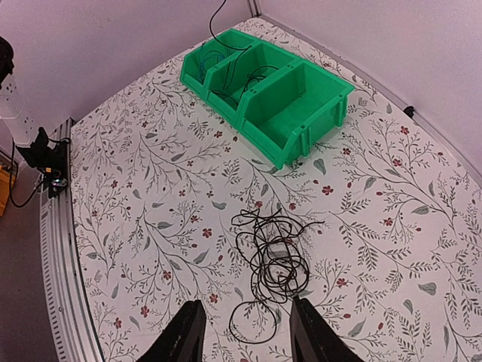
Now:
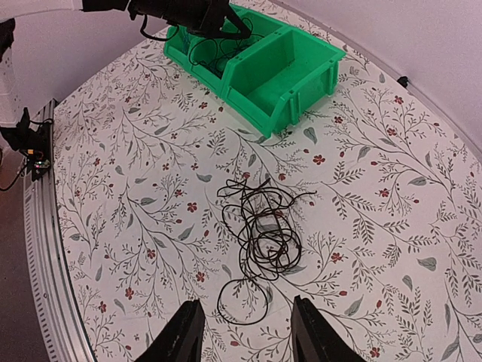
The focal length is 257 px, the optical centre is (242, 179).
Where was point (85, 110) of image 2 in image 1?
[102, 132]
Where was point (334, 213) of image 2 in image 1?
[341, 241]
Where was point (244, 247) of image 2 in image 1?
[256, 272]
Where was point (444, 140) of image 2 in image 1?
[447, 169]
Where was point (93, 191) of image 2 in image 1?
[110, 213]
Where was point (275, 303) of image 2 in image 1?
[283, 324]
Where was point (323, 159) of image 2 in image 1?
[331, 190]
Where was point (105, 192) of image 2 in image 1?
[123, 214]
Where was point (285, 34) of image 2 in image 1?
[297, 67]
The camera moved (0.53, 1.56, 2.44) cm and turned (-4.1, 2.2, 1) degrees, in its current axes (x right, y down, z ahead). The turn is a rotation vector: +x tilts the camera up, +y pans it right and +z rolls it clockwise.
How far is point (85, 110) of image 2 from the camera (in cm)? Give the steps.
Match in image 1: (102, 132)
Lens distortion: too large to triangulate
Depth ≈ 56.9 cm
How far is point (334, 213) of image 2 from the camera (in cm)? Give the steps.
Match in image 1: (341, 241)
Lens distortion: too large to triangulate
Depth ≈ 32.7 cm
